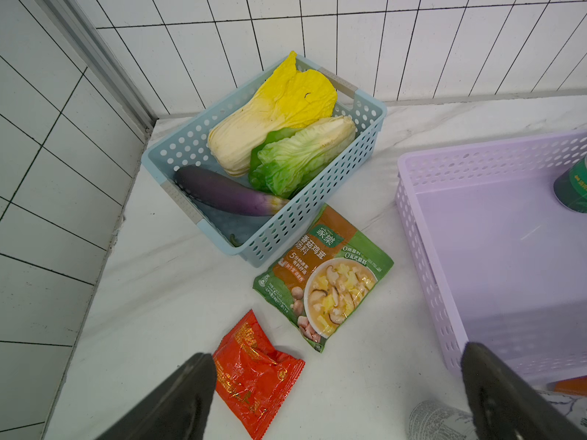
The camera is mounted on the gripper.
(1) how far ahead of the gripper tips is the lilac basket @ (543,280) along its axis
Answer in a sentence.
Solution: The forward offset of the lilac basket @ (543,280) from the gripper's fingertips along the tool axis is 19.7 cm.
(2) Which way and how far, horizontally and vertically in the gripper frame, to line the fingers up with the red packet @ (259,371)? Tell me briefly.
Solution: Move 7.2 cm left and 17.6 cm down.
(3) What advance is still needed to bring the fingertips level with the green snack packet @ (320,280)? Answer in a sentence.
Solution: The remaining forward travel before the fingers are even with the green snack packet @ (320,280) is 19.3 cm.
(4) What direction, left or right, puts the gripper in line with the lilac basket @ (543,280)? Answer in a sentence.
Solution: Aligning the TCP with the lilac basket @ (543,280) requires a shift to the right.
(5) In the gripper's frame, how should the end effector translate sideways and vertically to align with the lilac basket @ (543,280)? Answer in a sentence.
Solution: It's 29.0 cm right and 12.6 cm down in the gripper's frame.
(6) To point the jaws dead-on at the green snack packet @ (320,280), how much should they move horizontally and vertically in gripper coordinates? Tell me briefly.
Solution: Shift 0.5 cm left and 12.3 cm down.
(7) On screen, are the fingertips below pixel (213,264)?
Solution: Yes.
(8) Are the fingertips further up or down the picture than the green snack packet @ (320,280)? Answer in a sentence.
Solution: In the picture, the fingertips appear further down.
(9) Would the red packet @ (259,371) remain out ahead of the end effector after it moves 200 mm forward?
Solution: no
